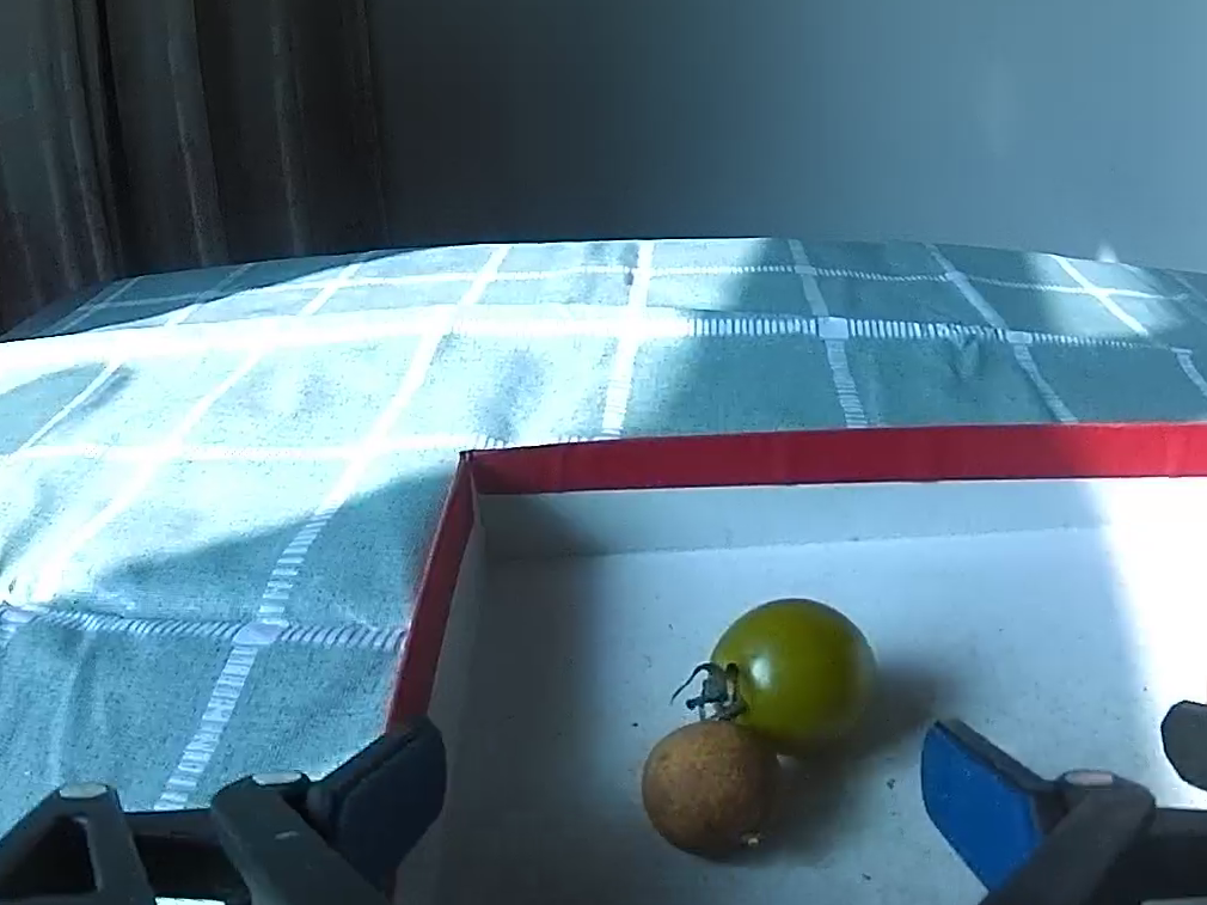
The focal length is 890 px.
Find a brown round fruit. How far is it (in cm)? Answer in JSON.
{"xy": [706, 774], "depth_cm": 16.0}
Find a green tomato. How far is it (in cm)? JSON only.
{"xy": [792, 666], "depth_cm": 17.4}
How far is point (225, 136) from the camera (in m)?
0.905
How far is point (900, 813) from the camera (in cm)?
17.7
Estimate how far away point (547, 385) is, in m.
0.354
